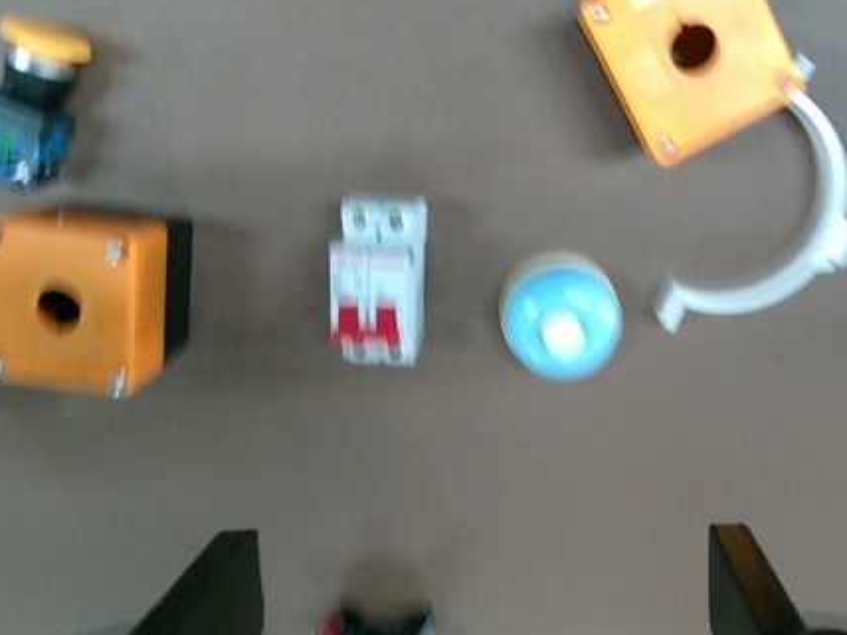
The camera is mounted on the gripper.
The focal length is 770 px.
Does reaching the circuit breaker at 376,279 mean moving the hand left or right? left
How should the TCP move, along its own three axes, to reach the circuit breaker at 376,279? left: 2.3 inches / up: 1.2 inches / forward: 7.5 inches
